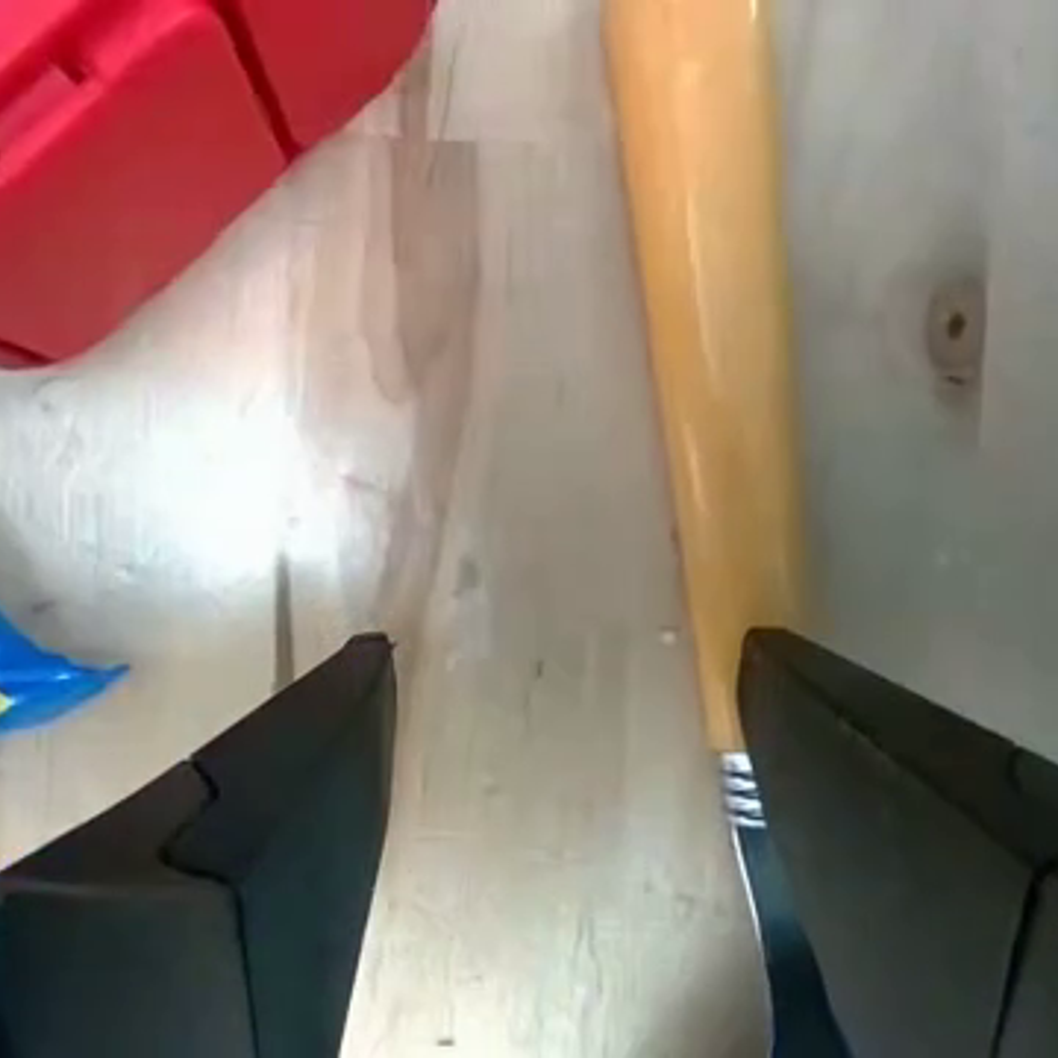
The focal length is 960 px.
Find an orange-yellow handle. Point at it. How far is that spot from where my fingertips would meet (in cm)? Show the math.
Where the fingertips would meet: pixel (592, 689), depth ≈ 10.9 cm
Orange-yellow handle: pixel (692, 48), depth ≈ 9.5 cm
Forward = object depth − fingertip depth = 9.5 − 10.9 = -1.4 cm
Right of the fingertips ≈ 0.9 cm
Down from the fingertips ≈ -6.6 cm
Total distance = √(forward² + right² + down²) = √((-1.4)² + 0.9² + (-6.6)²) = 6.8 cm
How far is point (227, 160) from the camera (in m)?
0.088
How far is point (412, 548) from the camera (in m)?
0.105
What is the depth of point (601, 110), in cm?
10.3
